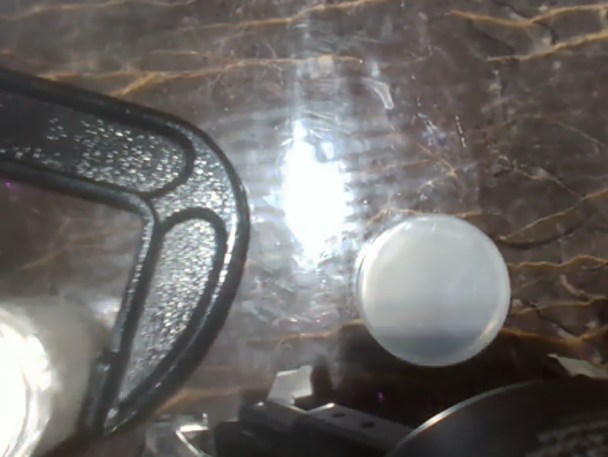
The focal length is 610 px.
distance the surface at [109, 266] to the surface at [604, 159] = 0.23 m
camera depth of the surface at [109, 266] = 0.28 m
the surface at [215, 97] z-depth = 0.28 m
depth to the surface at [571, 14] = 0.28 m
